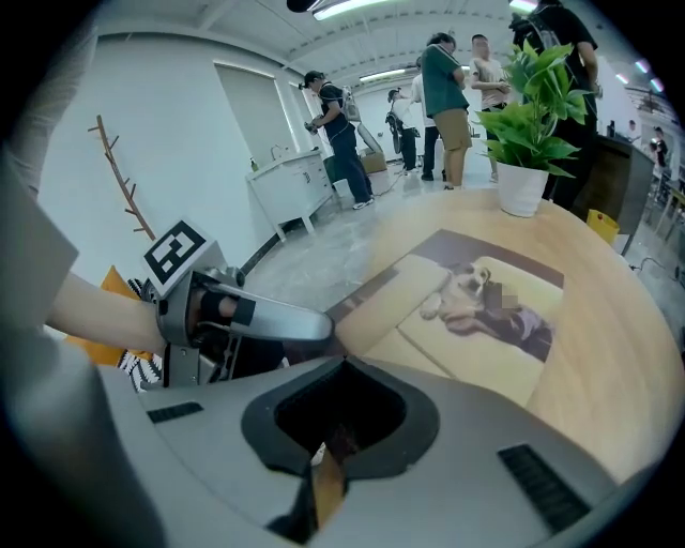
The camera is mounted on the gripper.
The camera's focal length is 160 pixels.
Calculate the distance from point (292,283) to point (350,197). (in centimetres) about 184.3 centimetres
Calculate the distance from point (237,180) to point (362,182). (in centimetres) about 132.9 centimetres
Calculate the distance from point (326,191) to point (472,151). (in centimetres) about 243.6 centimetres
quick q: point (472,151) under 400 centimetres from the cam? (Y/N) Y
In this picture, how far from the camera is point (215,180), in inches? about 43.3 inches
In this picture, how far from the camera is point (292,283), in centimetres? about 111.2 centimetres
